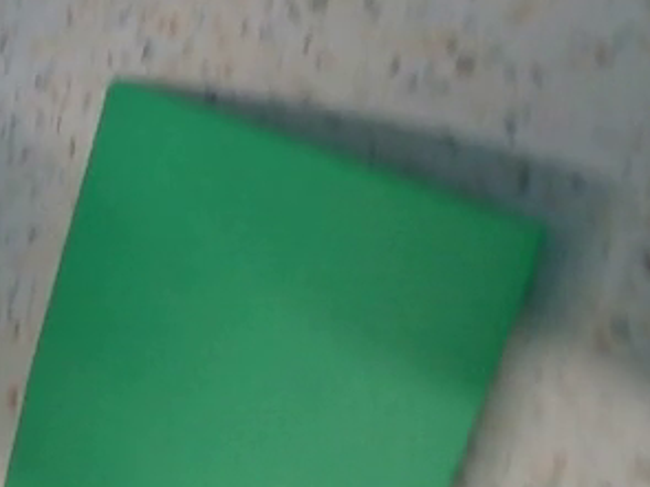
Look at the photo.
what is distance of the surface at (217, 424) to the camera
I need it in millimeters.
165 mm
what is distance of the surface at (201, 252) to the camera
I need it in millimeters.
166 mm
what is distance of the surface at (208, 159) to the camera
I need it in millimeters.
165 mm
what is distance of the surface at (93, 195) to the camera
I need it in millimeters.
176 mm
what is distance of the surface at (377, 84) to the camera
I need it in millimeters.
152 mm
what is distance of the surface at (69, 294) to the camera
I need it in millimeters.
179 mm
